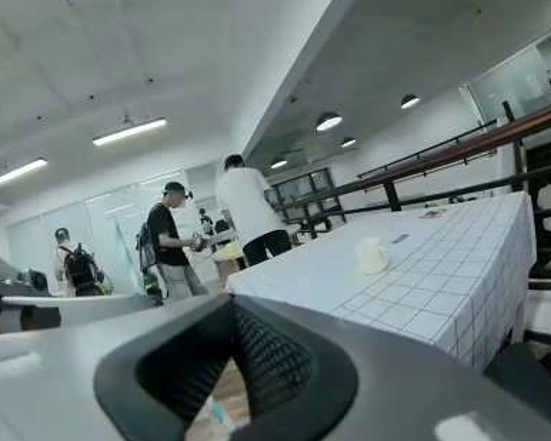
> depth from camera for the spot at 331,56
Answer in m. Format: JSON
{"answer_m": 3.401}
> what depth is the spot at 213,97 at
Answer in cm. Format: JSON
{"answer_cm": 378.0}
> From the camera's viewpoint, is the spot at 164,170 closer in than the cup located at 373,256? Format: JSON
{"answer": false}
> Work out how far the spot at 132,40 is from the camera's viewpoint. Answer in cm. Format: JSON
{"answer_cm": 181.7}
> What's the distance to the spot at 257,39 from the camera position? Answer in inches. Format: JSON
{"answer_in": 73.9}
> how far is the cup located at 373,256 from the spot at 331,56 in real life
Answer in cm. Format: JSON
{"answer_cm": 425.4}
